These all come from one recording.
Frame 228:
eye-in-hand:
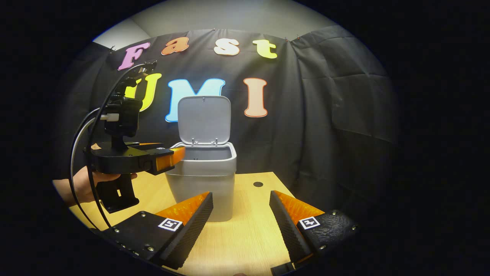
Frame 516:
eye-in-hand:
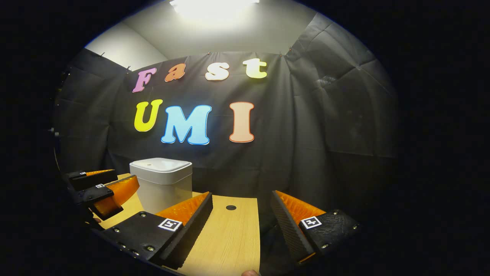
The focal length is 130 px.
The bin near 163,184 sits 30.3 centimeters from the camera.
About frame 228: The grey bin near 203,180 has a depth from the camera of 28.1 centimeters.
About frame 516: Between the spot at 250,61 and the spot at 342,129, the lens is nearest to the spot at 342,129.
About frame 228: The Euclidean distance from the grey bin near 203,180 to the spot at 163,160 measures 13.2 centimeters.
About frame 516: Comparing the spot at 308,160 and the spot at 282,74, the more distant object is the spot at 282,74.
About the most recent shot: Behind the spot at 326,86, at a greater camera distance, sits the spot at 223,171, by 30.3 centimeters.
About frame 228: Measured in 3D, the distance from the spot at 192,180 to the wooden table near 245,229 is 26.5 centimeters.
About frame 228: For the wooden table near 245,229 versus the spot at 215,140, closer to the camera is the wooden table near 245,229.
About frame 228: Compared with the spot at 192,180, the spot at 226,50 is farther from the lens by 35.4 centimeters.
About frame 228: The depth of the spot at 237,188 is 61.6 centimeters.
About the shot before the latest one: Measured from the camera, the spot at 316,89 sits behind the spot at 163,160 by 48.9 centimeters.
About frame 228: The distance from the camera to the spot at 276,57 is 71.7 centimeters.
